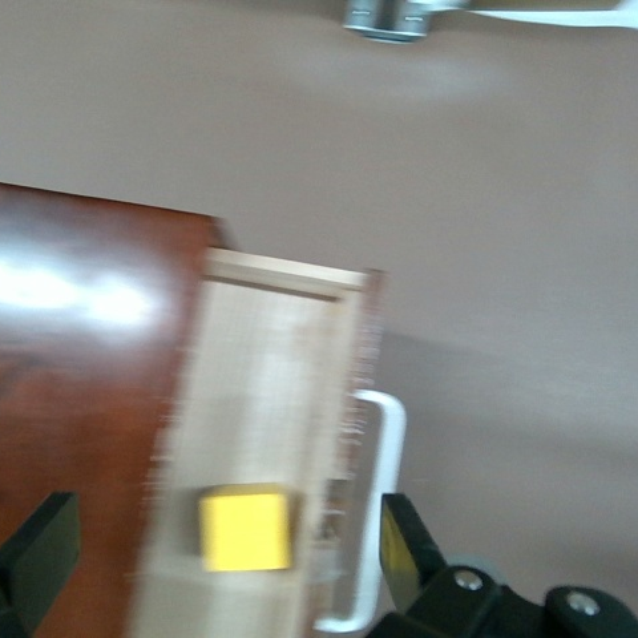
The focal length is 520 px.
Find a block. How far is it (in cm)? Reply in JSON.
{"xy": [245, 529], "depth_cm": 35.4}
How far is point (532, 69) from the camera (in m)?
0.549
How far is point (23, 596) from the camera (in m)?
0.119
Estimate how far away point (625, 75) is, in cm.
53.8
